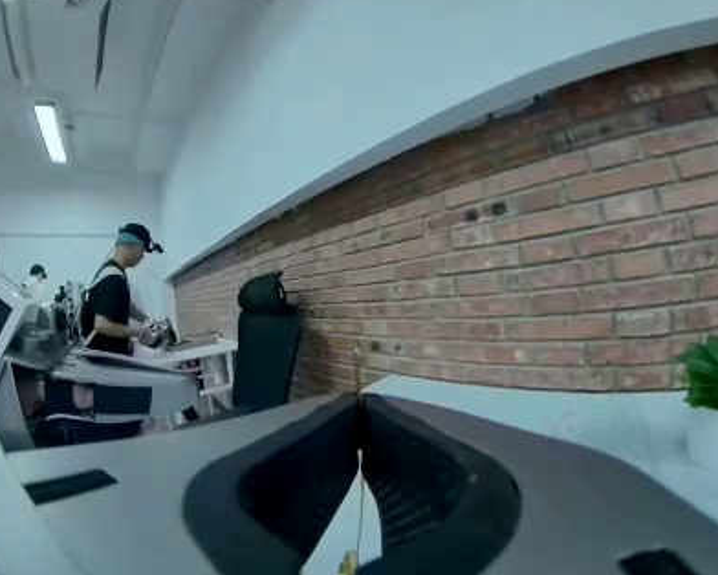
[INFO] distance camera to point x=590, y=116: 41.0 centimeters
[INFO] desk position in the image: x=211, y=352
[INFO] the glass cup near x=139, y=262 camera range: not in the image
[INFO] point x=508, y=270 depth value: 59.4 centimeters
